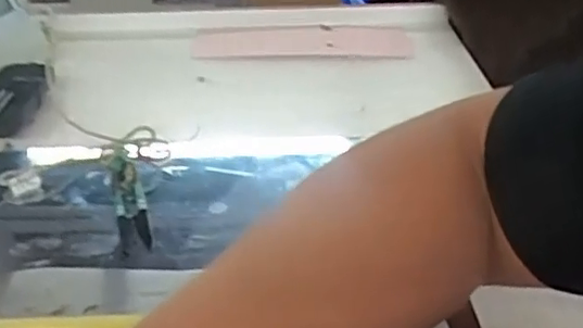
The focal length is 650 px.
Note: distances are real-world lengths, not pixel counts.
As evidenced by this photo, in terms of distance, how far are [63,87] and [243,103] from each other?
181 millimetres

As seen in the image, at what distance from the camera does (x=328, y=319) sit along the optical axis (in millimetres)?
286

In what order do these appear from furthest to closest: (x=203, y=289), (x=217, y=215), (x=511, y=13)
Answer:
(x=511, y=13) > (x=217, y=215) > (x=203, y=289)

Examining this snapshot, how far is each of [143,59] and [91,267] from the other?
1.217 ft

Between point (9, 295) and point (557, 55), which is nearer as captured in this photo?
point (9, 295)

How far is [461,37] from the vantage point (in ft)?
2.38

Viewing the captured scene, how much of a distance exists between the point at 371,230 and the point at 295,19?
0.50 metres

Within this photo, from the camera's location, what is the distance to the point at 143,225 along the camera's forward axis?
0.47 metres

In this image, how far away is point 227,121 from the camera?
2.137 ft

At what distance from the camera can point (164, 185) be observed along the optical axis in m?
0.51

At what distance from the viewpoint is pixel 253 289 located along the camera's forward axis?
280 mm

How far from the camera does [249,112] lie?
2.135ft

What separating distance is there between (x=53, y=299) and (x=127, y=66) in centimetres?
37.3

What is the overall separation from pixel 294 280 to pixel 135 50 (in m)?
0.53

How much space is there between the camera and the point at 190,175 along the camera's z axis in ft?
1.70

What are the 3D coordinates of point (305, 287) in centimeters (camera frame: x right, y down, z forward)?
(0.6, 5.4, 28.9)

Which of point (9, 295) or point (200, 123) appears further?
point (200, 123)

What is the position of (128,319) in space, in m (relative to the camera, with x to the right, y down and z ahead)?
(-0.098, 0.094, 0.393)

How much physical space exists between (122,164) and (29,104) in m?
0.15

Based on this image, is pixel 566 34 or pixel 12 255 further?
pixel 566 34

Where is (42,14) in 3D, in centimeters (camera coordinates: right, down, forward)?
(-28.1, -16.9, 73.8)

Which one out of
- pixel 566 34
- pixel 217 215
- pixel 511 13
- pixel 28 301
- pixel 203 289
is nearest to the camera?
pixel 203 289

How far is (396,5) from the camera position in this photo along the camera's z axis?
76.9 cm
